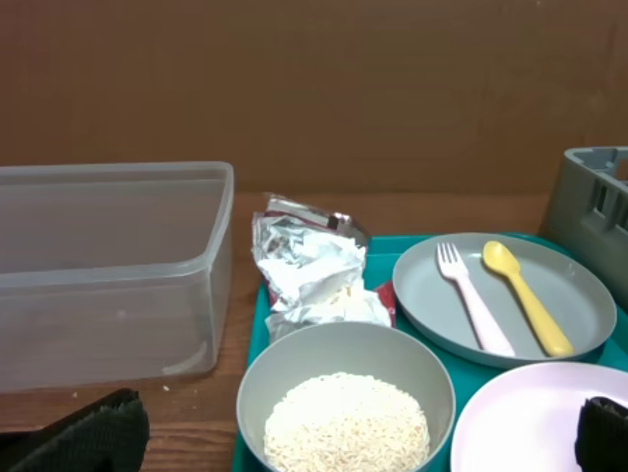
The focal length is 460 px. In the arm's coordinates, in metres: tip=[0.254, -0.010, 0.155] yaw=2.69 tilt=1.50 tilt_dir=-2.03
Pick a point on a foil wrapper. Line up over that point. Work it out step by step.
Foil wrapper: at (311, 244)
Spot straight below the gripper: below the picture
Offset right in the picture ≈ -0.040 m
Offset up in the picture ≈ 0.274 m
Picture right, in the arm's axes = (cos(yaw), sin(yaw)) = (cos(2.69), sin(2.69)) = (-0.900, 0.436)
Picture up, in the arm's axes = (-sin(yaw), cos(yaw)) = (-0.436, -0.900)
Move = offset right × picture right + offset up × picture up = -0.040 × (-0.900, 0.436) + 0.274 × (-0.436, -0.900) = (-0.083, -0.264) m
Goal = tip + move = (0.254, -0.010) + (-0.083, -0.264) = (0.171, -0.274) m
Distance to move = √((-0.083)² + (-0.264)²) = 0.277 m
Lined up before moving (within 0.02 m)? 0.277 ≥ 0.02, so no
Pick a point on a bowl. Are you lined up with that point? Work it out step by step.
Bowl: at (351, 348)
Spot straight below the gripper: below the picture
Offset right in the picture ≈ -0.002 m
Offset up in the picture ≈ 0.166 m
Picture right, in the arm's axes = (cos(yaw), sin(yaw)) = (cos(2.69), sin(2.69)) = (-0.900, 0.436)
Picture up, in the arm's axes = (-sin(yaw), cos(yaw)) = (-0.436, -0.900)
Move = offset right × picture right + offset up × picture up = -0.002 × (-0.900, 0.436) + 0.166 × (-0.436, -0.900) = (-0.071, -0.150) m
Goal = tip + move = (0.254, -0.010) + (-0.071, -0.150) = (0.183, -0.160) m
Distance to move = √((-0.071)² + (-0.150)²) = 0.166 m
Lined up (within 0.02 m)? 0.166 ≥ 0.02, so no
